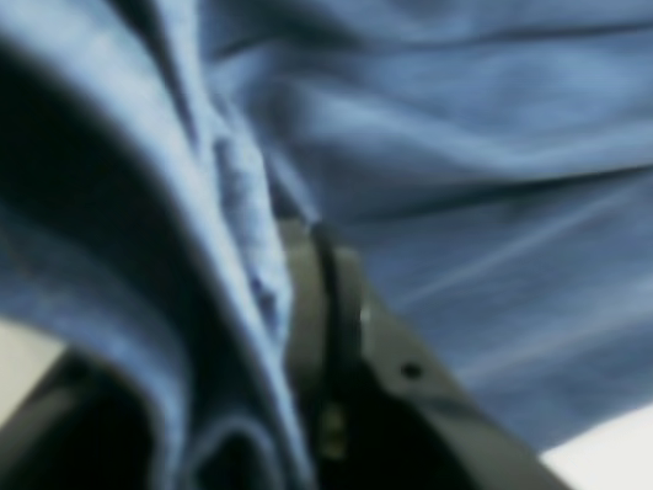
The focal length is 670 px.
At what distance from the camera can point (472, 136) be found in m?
0.191

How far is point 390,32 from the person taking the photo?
0.185m

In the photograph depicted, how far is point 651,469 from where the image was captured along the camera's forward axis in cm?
23.0

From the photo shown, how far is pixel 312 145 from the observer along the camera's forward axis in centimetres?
15.3

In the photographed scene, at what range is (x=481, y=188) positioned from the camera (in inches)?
7.32

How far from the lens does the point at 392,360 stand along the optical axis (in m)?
0.084

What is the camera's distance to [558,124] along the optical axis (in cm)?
20.1

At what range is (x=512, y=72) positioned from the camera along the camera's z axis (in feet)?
0.658

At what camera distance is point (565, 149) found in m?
0.199
